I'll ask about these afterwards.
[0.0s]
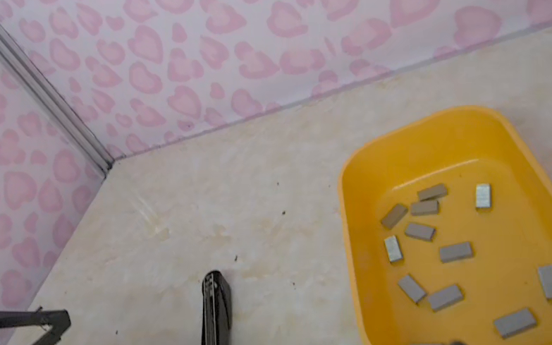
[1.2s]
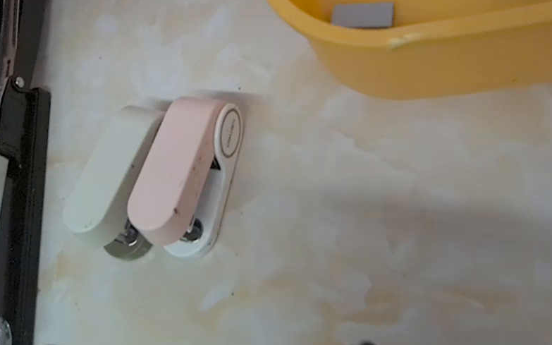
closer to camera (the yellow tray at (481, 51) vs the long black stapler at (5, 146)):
The yellow tray
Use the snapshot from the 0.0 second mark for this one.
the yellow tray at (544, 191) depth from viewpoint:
410 mm
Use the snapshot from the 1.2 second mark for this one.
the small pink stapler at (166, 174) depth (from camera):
187 mm
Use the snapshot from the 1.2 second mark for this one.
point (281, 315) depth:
199 mm
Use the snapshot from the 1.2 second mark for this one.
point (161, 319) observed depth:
211 mm
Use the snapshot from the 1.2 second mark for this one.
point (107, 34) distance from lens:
269 mm
